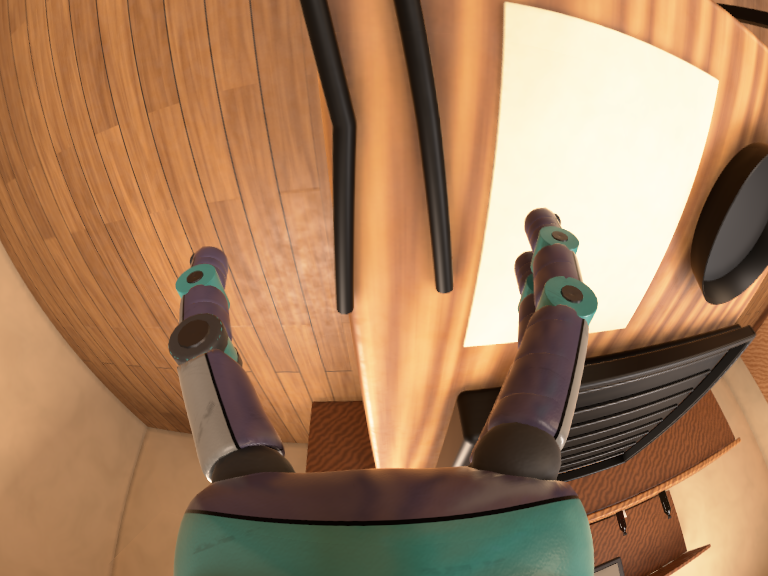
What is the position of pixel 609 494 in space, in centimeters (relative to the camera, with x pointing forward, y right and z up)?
(124.7, 123.9, -113.5)

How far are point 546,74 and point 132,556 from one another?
3.293 m

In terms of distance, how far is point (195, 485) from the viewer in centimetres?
196.8

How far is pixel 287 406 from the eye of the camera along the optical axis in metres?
1.921

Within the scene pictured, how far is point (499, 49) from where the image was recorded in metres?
0.183

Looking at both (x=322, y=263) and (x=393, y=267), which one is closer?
(x=393, y=267)

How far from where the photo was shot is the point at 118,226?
1032mm

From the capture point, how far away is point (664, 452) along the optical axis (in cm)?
133.5

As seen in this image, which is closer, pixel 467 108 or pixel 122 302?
pixel 467 108

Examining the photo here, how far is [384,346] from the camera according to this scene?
38.7 centimetres

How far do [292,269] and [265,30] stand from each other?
850 millimetres

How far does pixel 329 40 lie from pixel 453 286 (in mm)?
240

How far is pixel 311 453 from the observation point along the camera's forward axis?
1606 mm

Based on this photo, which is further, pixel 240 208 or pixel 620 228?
pixel 240 208

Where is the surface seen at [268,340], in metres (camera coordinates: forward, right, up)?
(1.495, -0.555, -0.252)

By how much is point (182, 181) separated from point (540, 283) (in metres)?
1.203

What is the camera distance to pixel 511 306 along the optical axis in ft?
1.136

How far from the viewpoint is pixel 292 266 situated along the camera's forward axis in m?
1.217

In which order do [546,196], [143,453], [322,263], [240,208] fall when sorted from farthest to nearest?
[143,453] > [322,263] > [240,208] > [546,196]

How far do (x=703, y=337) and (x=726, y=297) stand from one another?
15.6cm

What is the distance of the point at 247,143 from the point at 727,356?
4.761 ft

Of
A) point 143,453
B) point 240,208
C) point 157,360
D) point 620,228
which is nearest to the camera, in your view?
point 620,228

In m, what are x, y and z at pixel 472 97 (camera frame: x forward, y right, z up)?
(0.209, 0.066, 0.141)
